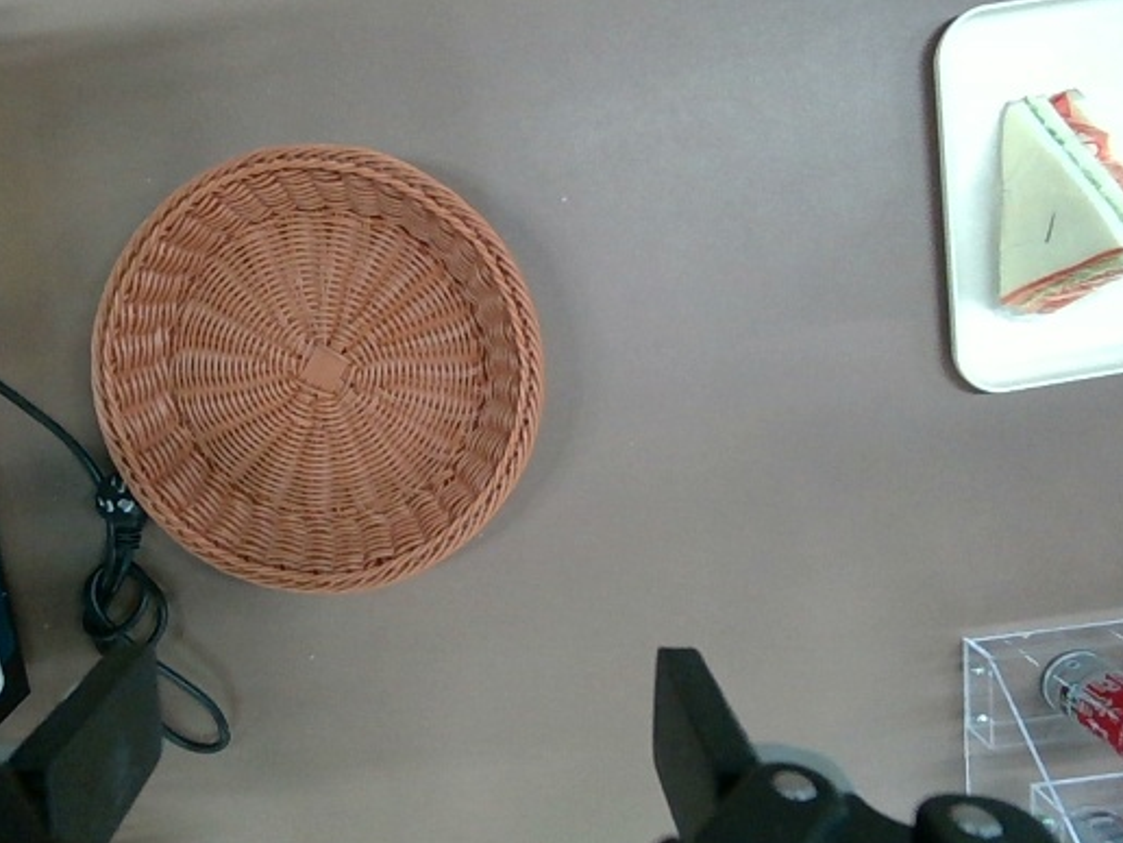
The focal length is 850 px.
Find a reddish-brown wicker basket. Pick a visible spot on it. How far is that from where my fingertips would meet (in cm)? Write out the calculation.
Where the fingertips would meet: at (413, 661), depth ≈ 16.3 cm
Reddish-brown wicker basket: at (318, 345), depth ≈ 57.9 cm
Ahead = object depth - fingertip depth = 57.9 - 16.3 = 41.6 cm
Right of the fingertips ≈ -9.6 cm
Down from the fingertips ≈ -8.3 cm
Straight-line distance = √(ahead² + right² + down²) = √(41.6² + (-9.6)² + (-8.3)²) = 43.5 cm
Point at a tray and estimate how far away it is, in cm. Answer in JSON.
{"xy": [1091, 42], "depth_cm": 57.1}
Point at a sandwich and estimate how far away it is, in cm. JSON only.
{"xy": [1082, 216], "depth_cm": 51.2}
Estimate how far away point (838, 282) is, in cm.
59.7
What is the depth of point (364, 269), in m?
0.571
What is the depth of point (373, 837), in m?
0.661
